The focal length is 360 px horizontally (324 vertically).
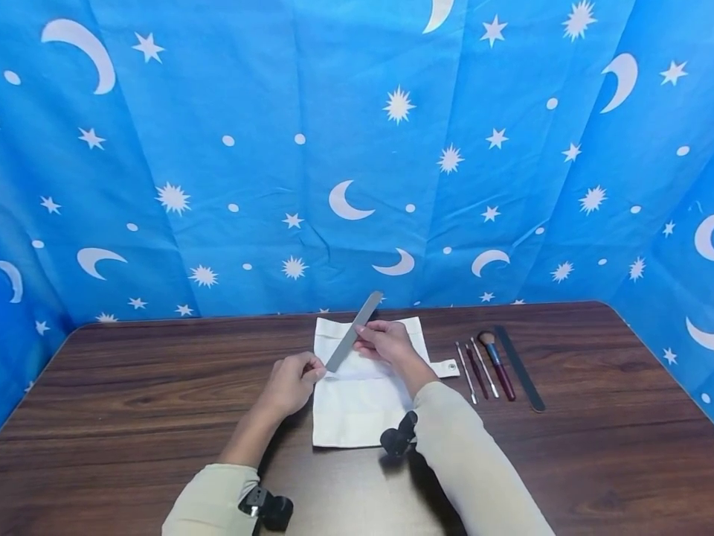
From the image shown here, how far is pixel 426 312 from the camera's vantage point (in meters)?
0.678

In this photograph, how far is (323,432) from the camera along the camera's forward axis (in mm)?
482

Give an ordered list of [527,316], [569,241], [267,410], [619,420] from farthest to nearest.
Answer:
[527,316] → [569,241] → [619,420] → [267,410]

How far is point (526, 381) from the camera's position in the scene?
550 mm

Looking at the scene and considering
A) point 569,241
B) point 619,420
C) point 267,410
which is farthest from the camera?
point 569,241

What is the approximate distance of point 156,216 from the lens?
1.750ft

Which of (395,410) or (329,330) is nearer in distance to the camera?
(395,410)

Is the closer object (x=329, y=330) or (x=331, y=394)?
(x=331, y=394)

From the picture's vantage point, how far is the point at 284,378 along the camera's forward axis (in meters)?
0.483

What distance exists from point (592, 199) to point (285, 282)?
0.528 m

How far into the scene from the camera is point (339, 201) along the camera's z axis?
0.515 meters

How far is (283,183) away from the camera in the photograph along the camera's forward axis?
50.4 centimetres

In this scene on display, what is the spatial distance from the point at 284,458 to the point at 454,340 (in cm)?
33.4

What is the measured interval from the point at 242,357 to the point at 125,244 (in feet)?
0.869

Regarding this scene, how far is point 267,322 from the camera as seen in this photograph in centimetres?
66.3

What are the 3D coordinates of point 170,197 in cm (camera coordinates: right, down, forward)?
(-25.9, -10.9, 51.1)

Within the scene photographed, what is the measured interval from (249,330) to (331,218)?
28.1cm

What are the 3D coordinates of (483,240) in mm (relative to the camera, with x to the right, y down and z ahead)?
(208, -50, 576)

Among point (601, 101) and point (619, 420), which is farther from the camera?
point (619, 420)

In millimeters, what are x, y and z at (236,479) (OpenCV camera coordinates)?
(-123, 242, 375)

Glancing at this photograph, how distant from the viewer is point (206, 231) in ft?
1.812

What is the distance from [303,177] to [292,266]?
17.7 cm

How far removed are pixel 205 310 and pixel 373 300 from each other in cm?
30.7
